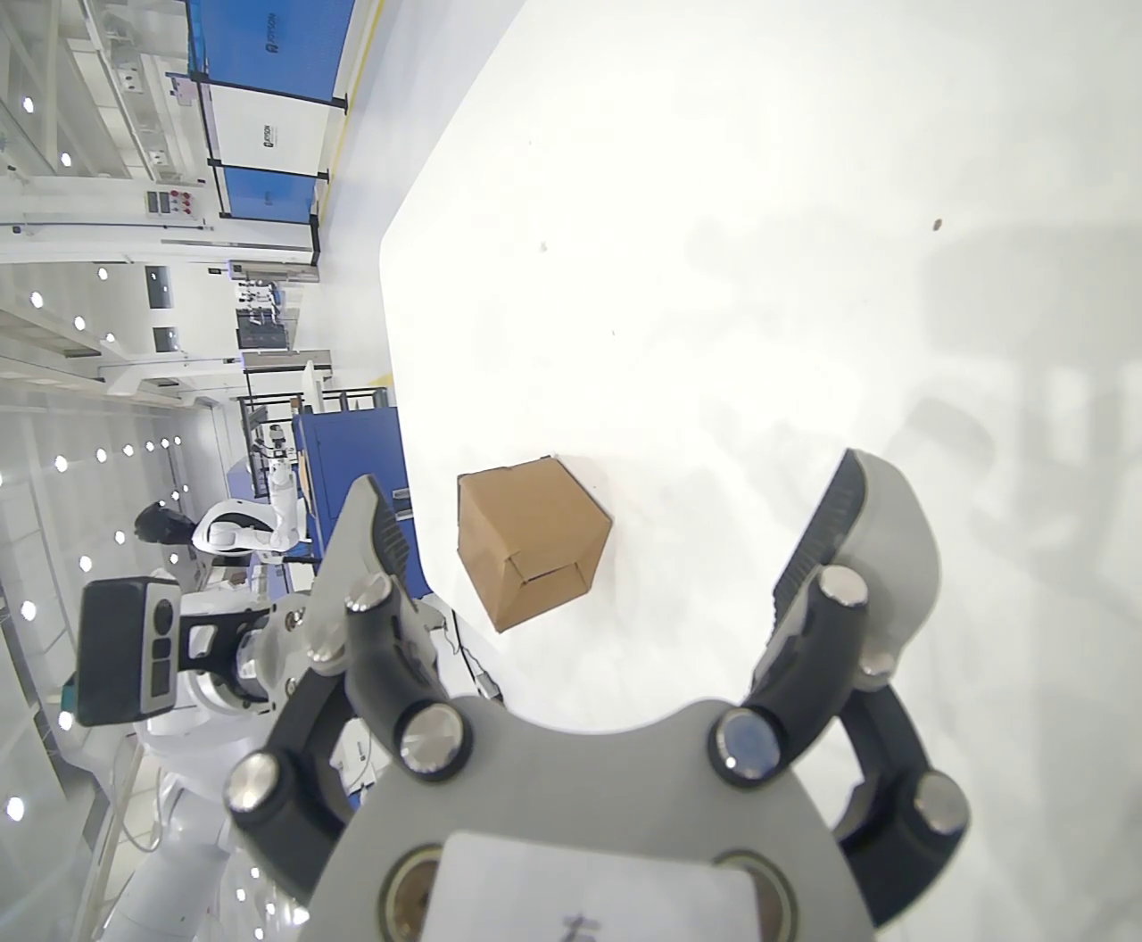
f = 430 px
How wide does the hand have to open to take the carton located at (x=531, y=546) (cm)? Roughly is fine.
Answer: 11 centimetres
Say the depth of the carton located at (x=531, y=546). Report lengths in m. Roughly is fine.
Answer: 0.27 metres
